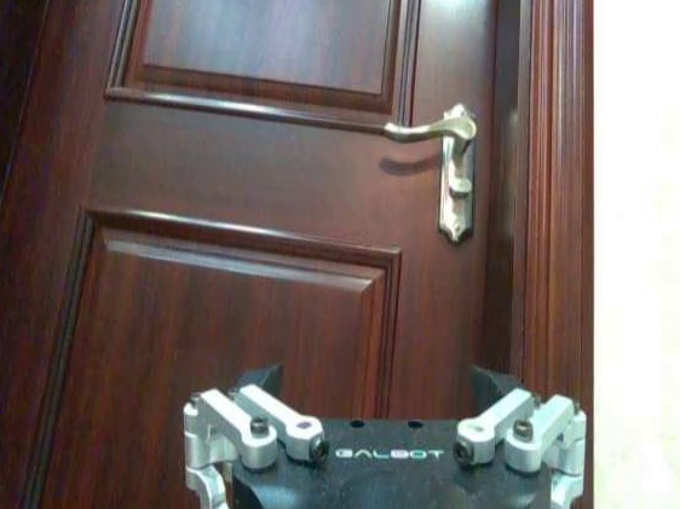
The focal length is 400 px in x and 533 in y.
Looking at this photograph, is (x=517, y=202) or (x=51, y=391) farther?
(x=51, y=391)

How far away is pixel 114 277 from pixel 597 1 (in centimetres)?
64.0

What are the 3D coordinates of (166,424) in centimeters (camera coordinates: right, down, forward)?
(-20.9, 15.4, 48.5)

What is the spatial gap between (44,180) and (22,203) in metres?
0.034

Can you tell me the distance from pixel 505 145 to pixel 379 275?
0.637ft

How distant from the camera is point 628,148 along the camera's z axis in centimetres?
41.2

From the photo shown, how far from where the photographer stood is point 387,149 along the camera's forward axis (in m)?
0.516

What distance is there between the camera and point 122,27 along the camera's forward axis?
0.562m

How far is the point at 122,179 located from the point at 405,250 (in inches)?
14.83

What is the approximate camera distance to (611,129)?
1.367 feet

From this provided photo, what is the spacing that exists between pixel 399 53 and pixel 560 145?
23.8 cm

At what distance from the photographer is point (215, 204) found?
0.516 metres

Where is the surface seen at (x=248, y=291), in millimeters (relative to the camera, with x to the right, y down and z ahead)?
(-115, 35, 499)

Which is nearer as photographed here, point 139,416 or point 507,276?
point 507,276

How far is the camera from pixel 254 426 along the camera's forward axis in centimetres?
13.1

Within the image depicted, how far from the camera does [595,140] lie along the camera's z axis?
41.6 cm

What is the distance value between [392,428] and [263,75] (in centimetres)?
48.6

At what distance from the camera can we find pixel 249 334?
0.493 metres

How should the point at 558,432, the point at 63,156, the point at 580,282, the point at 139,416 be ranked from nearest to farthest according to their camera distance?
the point at 558,432, the point at 580,282, the point at 139,416, the point at 63,156

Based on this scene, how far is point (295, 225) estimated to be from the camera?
50.6 cm

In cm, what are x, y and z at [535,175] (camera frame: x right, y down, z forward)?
(20.9, -6.4, 41.3)

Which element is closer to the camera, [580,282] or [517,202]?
[580,282]

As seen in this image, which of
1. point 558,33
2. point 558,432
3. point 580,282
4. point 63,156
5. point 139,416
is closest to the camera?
point 558,432
